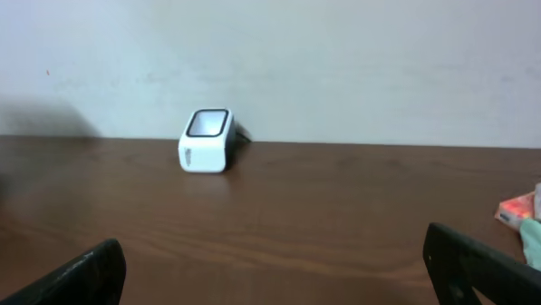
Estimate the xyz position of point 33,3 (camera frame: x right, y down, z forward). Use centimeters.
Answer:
(-51.4, -32.3, 62.0)

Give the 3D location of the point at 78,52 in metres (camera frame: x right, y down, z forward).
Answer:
(-0.433, -0.226, 0.648)

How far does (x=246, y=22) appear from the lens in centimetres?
54.7

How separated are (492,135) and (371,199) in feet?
0.99

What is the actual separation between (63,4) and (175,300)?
2.136 feet

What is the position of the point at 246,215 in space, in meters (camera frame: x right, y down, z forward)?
(-0.034, 0.089, 0.418)

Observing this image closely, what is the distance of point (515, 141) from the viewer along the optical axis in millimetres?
539

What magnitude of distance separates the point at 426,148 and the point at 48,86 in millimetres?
870

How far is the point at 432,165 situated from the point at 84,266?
541 mm

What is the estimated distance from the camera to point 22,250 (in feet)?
1.25

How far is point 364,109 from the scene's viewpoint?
1.873 feet

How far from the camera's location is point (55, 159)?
24.80 inches

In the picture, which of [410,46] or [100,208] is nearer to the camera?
[100,208]

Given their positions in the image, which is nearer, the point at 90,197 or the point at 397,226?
the point at 397,226

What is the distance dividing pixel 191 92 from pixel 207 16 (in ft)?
0.52

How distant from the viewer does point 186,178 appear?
0.52 meters

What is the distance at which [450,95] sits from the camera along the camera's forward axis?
0.53 metres

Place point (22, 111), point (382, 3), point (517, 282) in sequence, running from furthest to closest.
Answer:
1. point (22, 111)
2. point (382, 3)
3. point (517, 282)

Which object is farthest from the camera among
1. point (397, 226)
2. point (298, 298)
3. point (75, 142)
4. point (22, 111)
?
point (22, 111)

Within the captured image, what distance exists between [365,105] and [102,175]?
20.39 inches

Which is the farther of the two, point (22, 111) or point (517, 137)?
point (22, 111)

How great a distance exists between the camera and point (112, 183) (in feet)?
1.71

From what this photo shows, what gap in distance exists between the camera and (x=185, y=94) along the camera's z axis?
63.8cm
